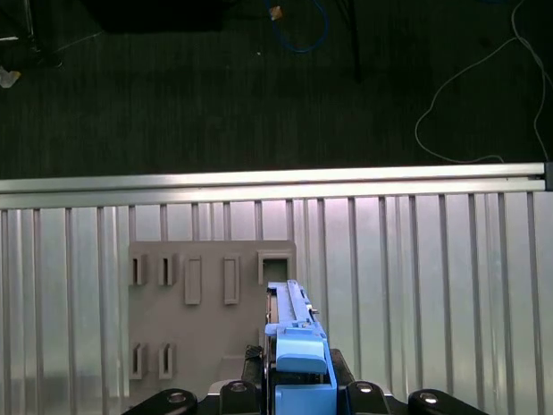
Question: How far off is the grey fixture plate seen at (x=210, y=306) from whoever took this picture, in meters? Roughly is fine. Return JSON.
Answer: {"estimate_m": 0.43}

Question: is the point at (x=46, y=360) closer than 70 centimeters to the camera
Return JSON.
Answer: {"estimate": true}

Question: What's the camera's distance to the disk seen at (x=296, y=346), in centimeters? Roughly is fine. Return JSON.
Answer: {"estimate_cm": 12}

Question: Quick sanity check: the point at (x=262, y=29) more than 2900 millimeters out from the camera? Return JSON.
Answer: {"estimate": false}

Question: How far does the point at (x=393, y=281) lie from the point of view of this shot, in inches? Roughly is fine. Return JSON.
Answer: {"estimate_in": 18}

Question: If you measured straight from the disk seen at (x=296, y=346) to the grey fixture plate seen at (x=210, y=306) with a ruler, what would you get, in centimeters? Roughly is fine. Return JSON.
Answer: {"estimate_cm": 33}

